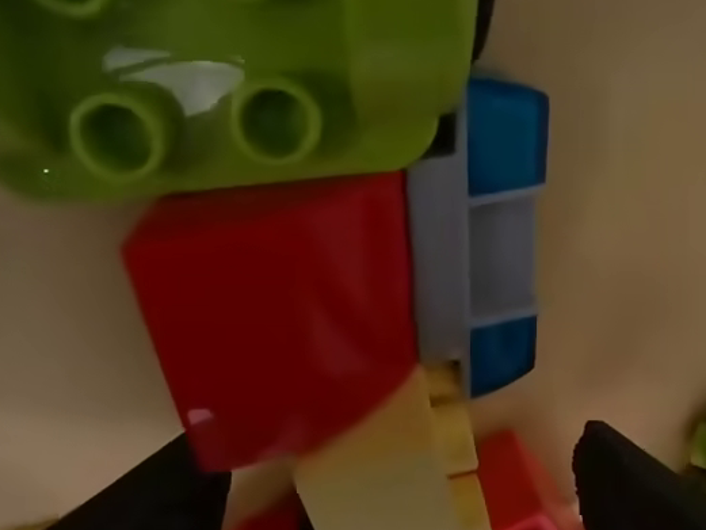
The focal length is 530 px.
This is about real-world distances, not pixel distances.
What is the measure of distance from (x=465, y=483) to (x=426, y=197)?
46 millimetres

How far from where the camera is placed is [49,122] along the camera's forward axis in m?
0.054

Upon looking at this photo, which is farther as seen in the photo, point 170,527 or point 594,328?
point 594,328

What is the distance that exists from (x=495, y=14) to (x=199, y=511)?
87mm

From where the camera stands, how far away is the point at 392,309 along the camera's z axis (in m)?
0.068

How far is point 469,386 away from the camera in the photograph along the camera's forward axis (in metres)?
0.082

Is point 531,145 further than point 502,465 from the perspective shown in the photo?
No

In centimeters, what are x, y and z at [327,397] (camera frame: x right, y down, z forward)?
(-0.3, 1.7, 6.8)

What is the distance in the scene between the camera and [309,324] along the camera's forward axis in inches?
2.48

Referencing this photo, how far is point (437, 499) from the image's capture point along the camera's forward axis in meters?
0.075

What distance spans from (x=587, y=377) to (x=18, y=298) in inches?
4.14

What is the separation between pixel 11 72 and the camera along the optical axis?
0.050 meters

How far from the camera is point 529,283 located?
0.078 m

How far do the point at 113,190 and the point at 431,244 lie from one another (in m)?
0.038

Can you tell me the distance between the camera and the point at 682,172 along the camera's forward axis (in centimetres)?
8.4

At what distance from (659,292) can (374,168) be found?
0.220 ft

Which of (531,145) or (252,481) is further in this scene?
(252,481)

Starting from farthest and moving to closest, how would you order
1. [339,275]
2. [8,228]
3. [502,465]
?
1. [502,465]
2. [8,228]
3. [339,275]

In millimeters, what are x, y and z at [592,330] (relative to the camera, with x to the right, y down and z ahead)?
(46, 13, 99)

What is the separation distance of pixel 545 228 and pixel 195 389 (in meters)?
0.061

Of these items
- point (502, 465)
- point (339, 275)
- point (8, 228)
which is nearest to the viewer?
point (339, 275)

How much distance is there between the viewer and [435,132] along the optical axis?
6.4cm

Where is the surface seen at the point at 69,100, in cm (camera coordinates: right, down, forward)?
(-2.7, -1.6, 5.3)
